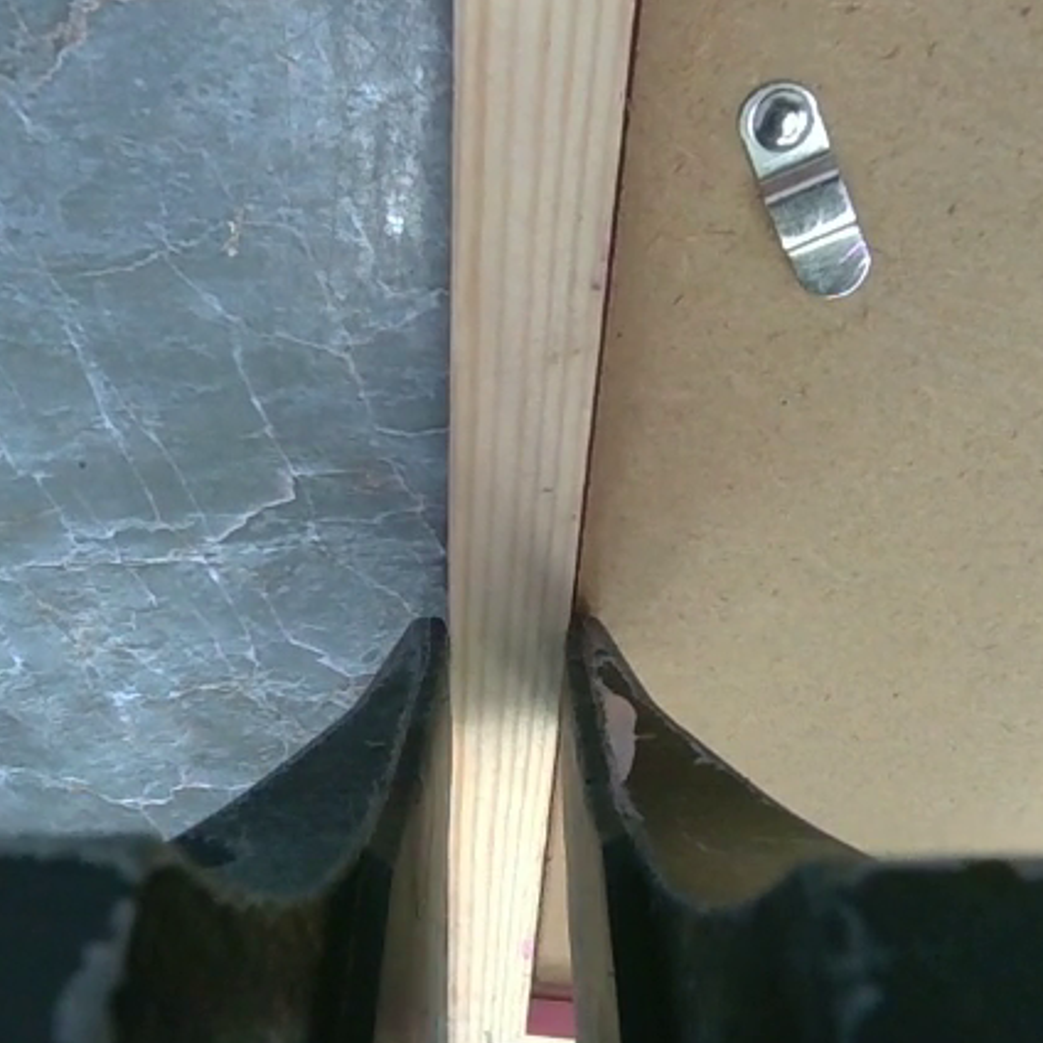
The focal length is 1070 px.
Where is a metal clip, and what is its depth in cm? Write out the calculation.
Location: (805, 190)
Edge pixels: (765, 87), (843, 294)
Span in pixels = √((843 − 765)² + (294 − 87)²) = 221 px
True span ≈ 2.6 cm
Depth = focal length × true span / span in pixels = 1070 × 2.6 / 221 = 12.6 cm
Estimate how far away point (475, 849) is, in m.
0.171
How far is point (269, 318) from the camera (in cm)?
13.3
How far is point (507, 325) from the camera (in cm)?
12.1
